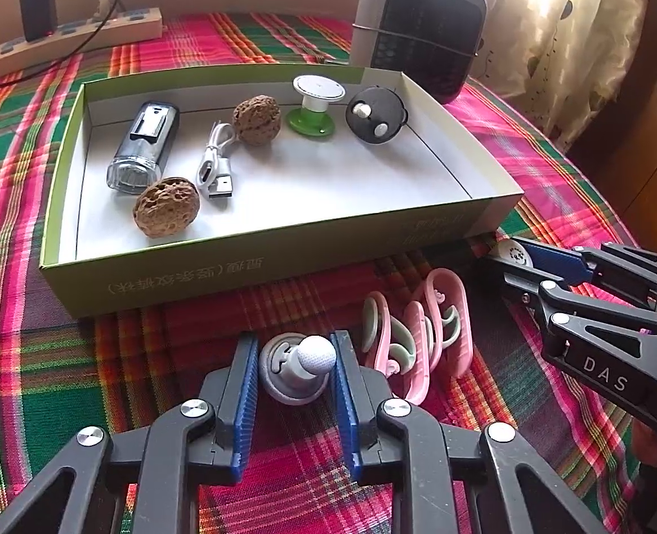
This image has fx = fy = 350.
> Could you estimate how far the point at x=564, y=409 is from the camera? Answer in cm.
~14 cm
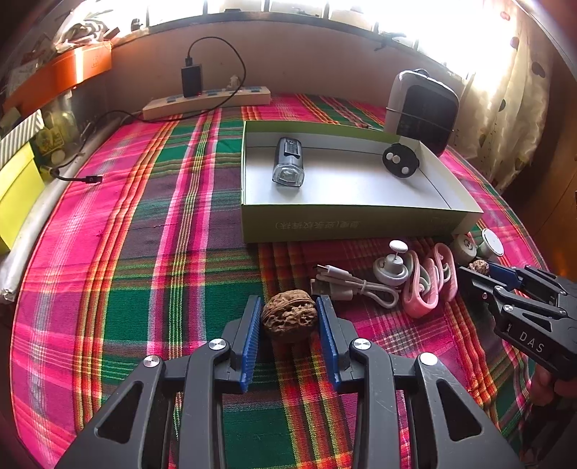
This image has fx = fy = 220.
> Could you estimate how far the point at x=465, y=140 is from the camera? Answer in cm.
~53 cm
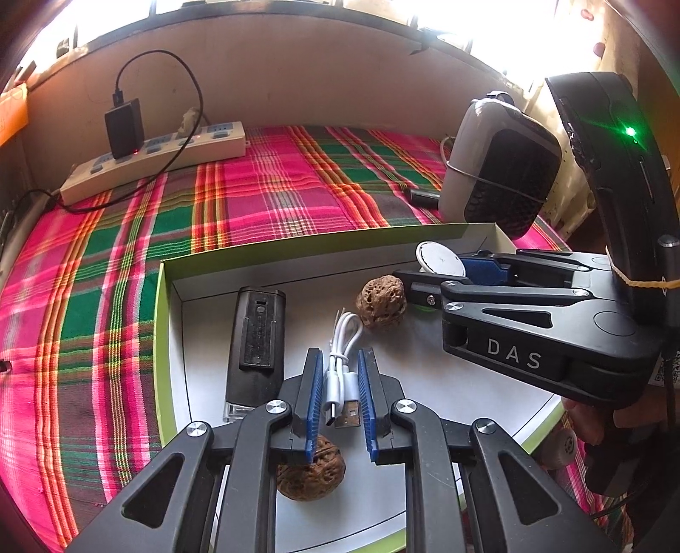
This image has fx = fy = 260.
> Could you estimate how far the point at x=429, y=255 is from the camera? Answer in cm.
~15 cm
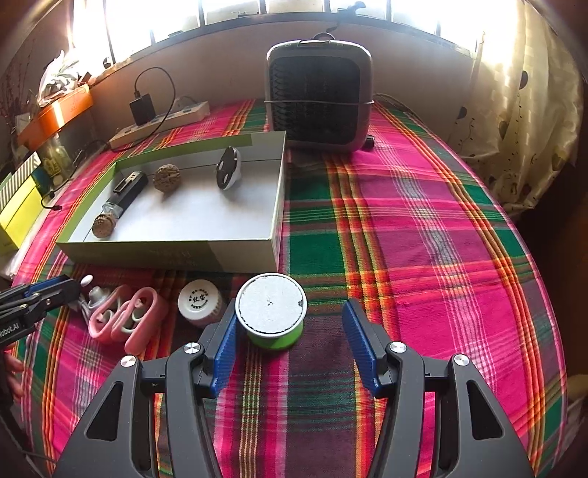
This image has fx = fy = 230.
> Could you estimate how far the point at x=427, y=177 is from the camera? Answer in cm.
~21 cm
